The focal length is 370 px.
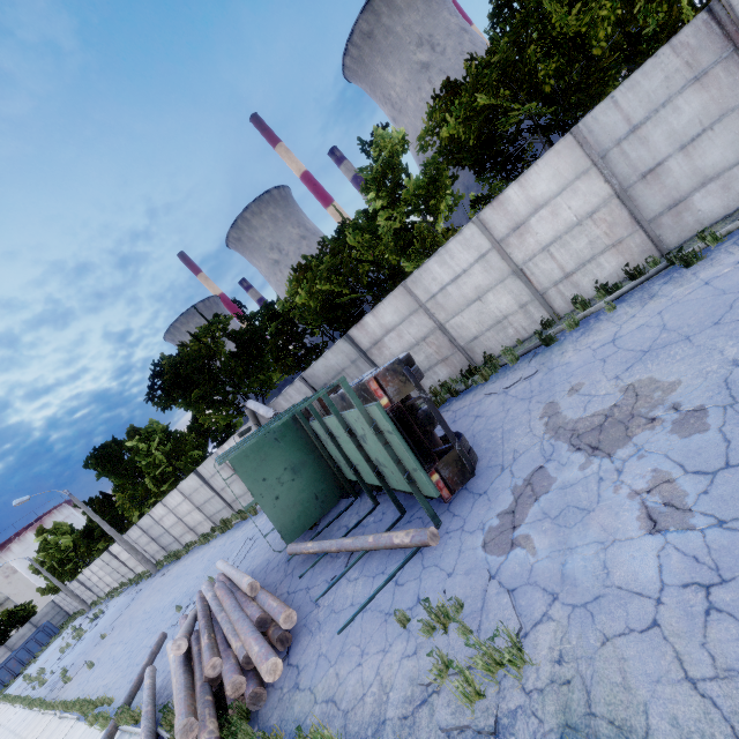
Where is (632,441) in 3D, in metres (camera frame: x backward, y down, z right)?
(-5.27, 1.03, 3.75)

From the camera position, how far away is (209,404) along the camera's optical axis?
21250 millimetres

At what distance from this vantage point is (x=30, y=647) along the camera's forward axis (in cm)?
4334

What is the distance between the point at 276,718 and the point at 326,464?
619 cm

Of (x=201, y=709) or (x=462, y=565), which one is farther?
(x=201, y=709)

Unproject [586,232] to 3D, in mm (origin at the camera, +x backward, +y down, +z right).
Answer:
(-9250, -3425, 5420)

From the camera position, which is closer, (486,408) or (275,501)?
(486,408)

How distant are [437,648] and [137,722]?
10464mm

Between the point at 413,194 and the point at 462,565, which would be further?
the point at 413,194

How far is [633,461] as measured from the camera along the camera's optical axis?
5000 mm

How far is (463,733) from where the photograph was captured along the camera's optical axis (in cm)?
388

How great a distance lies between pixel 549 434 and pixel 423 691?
4407 mm

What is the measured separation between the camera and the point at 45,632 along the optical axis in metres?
44.7

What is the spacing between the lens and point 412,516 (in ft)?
26.1

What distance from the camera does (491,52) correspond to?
41.2 feet

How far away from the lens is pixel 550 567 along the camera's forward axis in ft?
15.3

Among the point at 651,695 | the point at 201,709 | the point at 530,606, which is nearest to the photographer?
the point at 651,695

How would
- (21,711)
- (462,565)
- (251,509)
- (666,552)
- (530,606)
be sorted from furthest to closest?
(21,711) > (251,509) > (462,565) > (530,606) > (666,552)

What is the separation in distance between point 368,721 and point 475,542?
2.74 m

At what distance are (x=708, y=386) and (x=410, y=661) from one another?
18.3 ft

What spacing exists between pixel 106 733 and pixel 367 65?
9519cm

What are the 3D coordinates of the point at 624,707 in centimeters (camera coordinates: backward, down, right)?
(-314, 287, 217)

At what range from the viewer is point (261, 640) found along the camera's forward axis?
6.84 metres
